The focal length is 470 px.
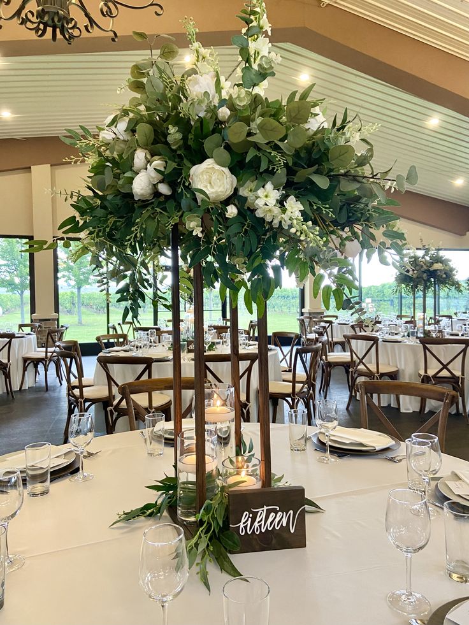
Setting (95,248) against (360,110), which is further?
(360,110)

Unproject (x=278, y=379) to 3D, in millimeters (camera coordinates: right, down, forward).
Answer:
(472, 723, 5082)

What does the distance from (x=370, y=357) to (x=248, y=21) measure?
5536mm

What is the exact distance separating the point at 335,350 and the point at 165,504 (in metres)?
9.28

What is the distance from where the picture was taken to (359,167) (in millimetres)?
1074

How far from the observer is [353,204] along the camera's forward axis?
110 centimetres

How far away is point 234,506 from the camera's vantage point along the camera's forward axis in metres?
1.08

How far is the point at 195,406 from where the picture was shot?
1137 millimetres

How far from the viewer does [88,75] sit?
7.21 metres

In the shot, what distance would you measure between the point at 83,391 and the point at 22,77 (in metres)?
5.30

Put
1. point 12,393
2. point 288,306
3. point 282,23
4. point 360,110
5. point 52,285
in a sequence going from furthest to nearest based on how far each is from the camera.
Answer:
point 288,306 > point 52,285 > point 360,110 > point 12,393 > point 282,23

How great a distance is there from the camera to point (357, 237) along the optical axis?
1.09 metres

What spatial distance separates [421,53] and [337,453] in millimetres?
5511

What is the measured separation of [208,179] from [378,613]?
0.91 m

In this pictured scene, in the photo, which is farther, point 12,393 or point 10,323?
point 10,323

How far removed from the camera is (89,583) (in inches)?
39.4

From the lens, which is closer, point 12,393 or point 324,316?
point 12,393

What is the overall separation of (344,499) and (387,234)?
0.79 m

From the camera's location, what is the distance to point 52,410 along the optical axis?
5.84 metres

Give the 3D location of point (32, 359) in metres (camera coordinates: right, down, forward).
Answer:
(-3.04, 0.70, 7.07)

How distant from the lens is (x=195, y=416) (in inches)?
44.2

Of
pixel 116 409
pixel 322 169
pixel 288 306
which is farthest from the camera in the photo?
pixel 288 306

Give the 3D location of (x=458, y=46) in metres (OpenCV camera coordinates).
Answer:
(2.63, -3.12, 5.53)
